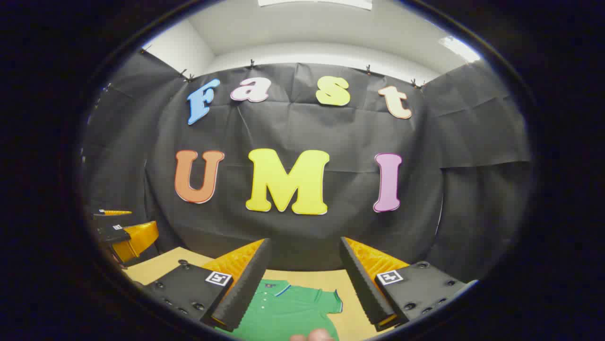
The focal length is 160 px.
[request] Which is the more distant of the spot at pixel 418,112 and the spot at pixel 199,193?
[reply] the spot at pixel 418,112
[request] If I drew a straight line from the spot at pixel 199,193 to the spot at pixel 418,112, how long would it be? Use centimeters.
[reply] about 140.1 cm
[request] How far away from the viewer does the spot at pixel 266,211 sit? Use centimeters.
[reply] about 61.6 cm
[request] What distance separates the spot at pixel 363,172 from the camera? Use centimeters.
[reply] about 65.7 cm
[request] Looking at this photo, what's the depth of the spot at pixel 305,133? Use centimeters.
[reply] about 70.3 cm
